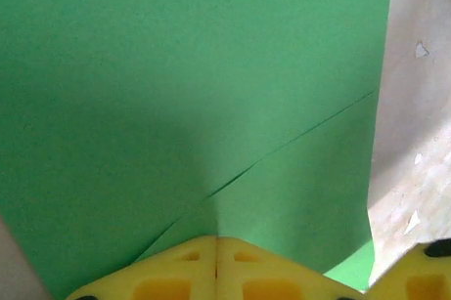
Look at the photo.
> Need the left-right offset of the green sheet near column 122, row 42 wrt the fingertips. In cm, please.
left by 1.5cm
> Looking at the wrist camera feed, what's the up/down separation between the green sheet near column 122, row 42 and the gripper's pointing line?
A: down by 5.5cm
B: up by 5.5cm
B
